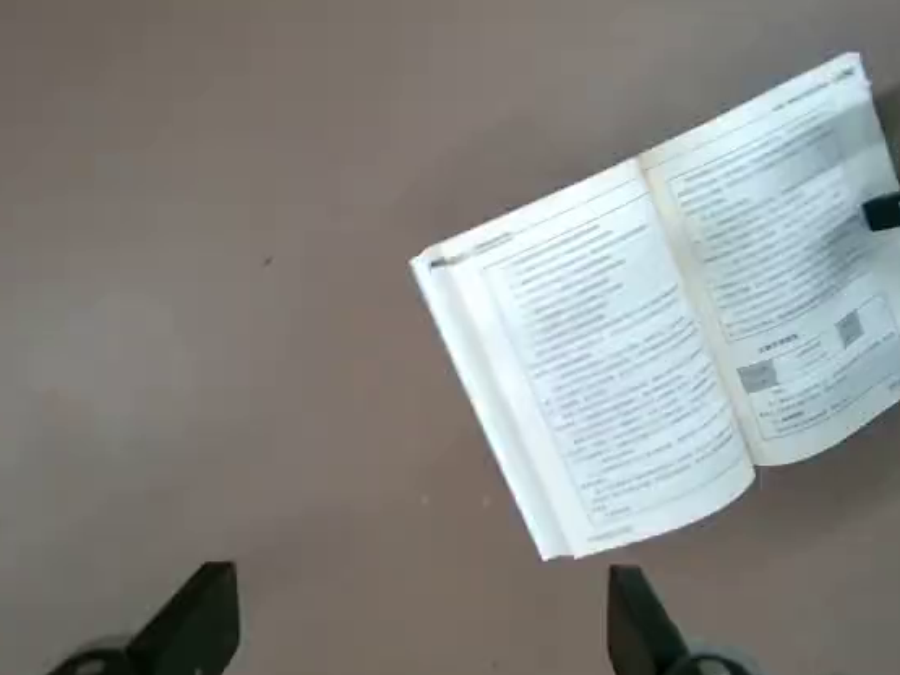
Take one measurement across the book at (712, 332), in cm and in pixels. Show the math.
Physical size ≈ 23.9 cm
Endpoints: (631, 158), (773, 464)
Apparent size = sqrt((773 - 631)^2 + (464 - 158)^2) = 337 px
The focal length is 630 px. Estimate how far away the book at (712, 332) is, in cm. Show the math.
Distance from the camera = focal length * physical size / apparent size = 630 * 23.9 / 337 = 44.7 cm
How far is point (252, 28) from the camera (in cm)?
38.4
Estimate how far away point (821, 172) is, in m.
0.413
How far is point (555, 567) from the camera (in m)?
0.467
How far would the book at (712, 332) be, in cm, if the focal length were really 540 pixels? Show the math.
Distance from the camera = focal length * physical size / apparent size = 540 * 23.9 / 337 = 38.3 cm
